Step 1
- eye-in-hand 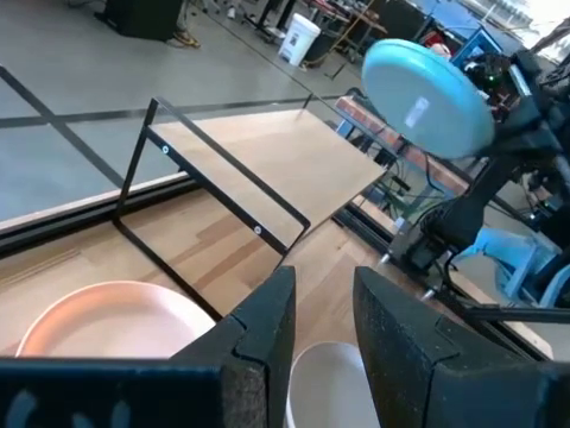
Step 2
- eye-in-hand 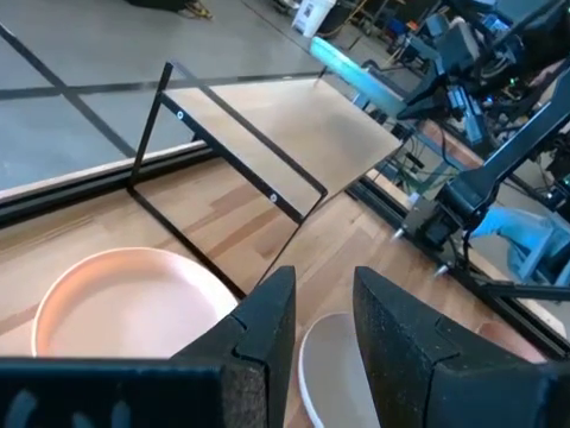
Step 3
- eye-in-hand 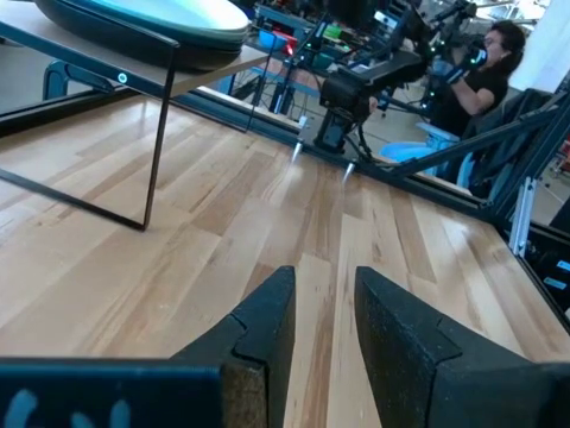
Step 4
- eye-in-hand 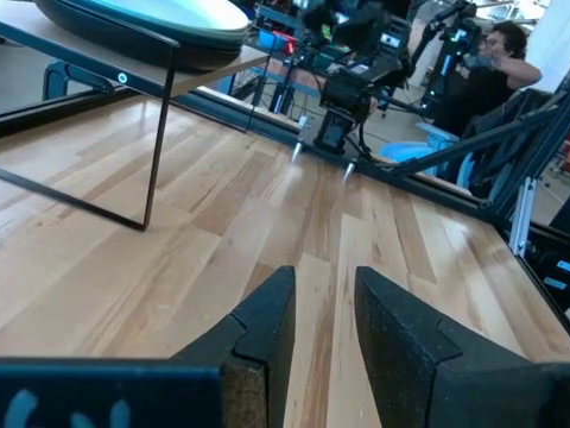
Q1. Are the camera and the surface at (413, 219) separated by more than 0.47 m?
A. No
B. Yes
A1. B

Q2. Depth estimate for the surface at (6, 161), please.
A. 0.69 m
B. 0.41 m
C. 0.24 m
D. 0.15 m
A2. B

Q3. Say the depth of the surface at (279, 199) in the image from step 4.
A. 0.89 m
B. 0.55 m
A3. B

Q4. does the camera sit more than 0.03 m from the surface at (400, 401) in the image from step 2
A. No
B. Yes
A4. B

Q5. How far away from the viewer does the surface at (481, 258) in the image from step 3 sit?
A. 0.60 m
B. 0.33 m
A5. A

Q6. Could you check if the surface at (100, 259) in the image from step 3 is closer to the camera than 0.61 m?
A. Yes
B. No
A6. A

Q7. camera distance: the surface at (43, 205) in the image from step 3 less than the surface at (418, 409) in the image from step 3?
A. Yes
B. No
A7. B

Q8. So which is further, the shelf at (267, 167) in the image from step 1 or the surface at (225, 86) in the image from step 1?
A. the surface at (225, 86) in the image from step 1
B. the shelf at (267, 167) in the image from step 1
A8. A

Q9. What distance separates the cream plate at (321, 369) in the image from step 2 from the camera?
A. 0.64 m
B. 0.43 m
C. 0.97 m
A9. B

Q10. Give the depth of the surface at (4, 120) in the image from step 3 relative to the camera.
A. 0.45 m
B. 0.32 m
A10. A

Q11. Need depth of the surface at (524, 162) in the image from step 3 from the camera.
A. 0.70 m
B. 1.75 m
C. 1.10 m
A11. A

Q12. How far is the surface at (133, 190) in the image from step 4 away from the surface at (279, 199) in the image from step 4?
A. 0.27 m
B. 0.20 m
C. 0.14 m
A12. B

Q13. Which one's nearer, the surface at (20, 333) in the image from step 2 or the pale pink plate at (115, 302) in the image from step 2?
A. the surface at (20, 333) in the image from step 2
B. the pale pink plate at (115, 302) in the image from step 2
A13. A

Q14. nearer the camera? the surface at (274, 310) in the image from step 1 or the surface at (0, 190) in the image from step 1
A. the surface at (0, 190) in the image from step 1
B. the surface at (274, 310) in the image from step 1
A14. B

